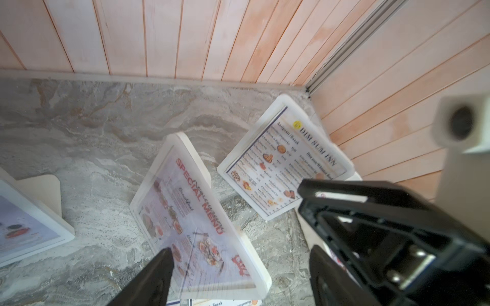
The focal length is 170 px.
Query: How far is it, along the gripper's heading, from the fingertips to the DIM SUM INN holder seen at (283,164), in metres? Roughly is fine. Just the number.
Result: 0.21
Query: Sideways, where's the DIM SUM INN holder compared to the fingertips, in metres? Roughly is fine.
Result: right 0.08
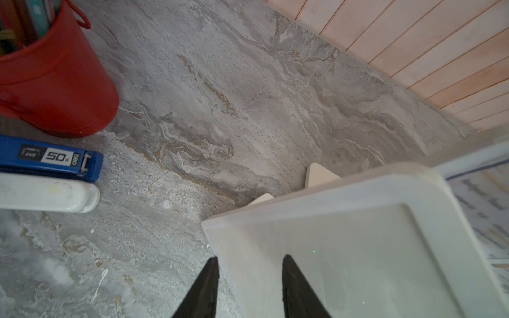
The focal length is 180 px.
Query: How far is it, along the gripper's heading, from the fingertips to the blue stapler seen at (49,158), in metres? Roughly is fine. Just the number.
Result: 0.08
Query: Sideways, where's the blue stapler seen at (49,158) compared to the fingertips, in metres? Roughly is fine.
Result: left 0.18
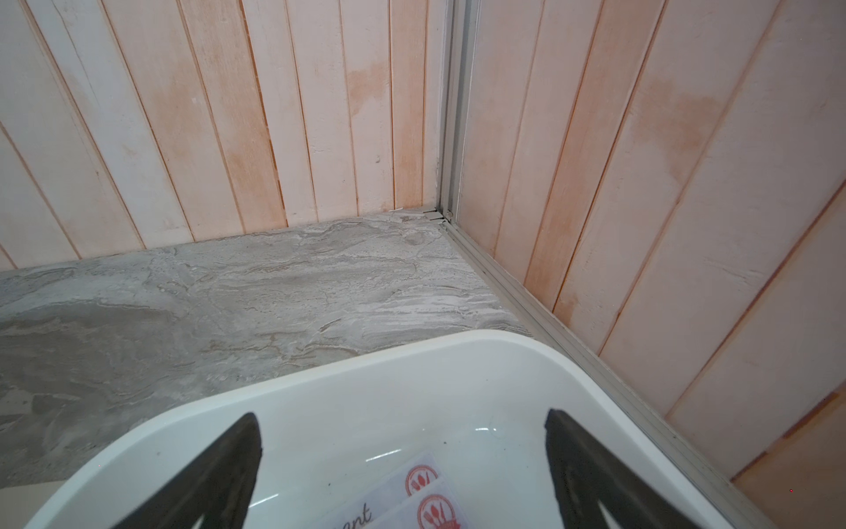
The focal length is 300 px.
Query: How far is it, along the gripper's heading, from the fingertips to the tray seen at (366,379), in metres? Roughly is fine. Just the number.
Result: 0.06
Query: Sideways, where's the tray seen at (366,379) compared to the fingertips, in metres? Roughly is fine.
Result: left 0.03
